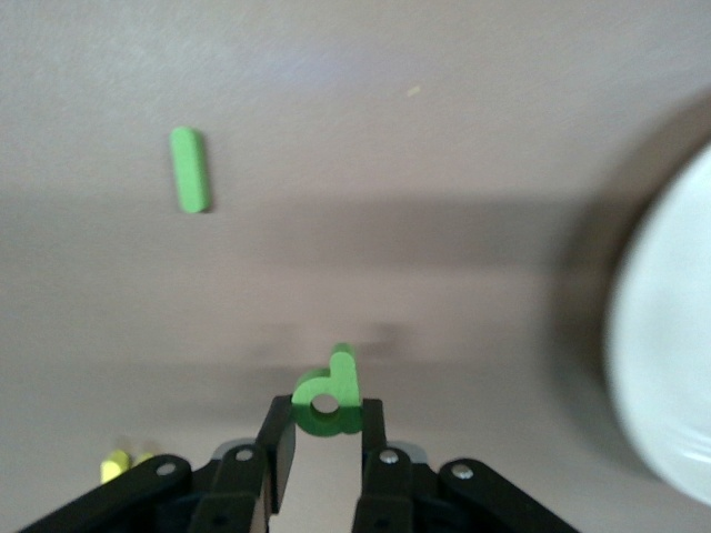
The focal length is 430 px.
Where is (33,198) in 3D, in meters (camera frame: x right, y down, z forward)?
(-0.134, -0.029, 0.175)

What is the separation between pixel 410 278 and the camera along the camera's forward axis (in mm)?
186

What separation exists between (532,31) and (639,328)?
0.420 feet

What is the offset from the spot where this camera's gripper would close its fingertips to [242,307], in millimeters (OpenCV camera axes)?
(-40, -43, 25)

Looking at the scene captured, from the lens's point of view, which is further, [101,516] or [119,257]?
[119,257]

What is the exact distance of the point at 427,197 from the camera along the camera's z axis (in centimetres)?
17.7

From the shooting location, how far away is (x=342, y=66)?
6.42 inches

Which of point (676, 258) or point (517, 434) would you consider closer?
point (676, 258)

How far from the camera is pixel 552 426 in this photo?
206mm

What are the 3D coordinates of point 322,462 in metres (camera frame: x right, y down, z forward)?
(-0.018, 0.096, 0.211)

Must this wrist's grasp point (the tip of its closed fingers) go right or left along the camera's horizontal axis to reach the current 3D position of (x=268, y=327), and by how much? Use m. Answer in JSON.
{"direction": "left", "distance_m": 0.029}

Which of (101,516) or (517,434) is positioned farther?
(517,434)

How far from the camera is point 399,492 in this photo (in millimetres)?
100

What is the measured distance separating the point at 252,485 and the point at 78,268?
0.134 metres

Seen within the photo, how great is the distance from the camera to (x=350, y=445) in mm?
209

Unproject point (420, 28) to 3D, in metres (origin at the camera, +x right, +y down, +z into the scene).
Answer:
(0.023, -0.090, 0.160)

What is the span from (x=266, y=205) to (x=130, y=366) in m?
0.099

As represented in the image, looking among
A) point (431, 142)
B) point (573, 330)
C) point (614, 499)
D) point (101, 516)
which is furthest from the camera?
point (614, 499)

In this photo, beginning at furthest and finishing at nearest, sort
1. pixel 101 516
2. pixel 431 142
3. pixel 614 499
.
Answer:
1. pixel 614 499
2. pixel 431 142
3. pixel 101 516

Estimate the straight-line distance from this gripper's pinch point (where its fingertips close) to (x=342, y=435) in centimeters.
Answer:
4.8

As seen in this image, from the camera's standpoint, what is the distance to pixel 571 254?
183 millimetres

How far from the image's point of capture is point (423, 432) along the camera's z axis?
20.7cm

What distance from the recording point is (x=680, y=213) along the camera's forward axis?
169mm

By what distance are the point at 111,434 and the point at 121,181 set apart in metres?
0.122

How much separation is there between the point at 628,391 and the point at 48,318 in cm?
25.1

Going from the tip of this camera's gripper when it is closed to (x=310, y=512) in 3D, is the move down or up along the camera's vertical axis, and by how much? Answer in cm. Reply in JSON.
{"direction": "down", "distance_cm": 6.6}

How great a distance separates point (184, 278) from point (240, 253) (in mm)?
27
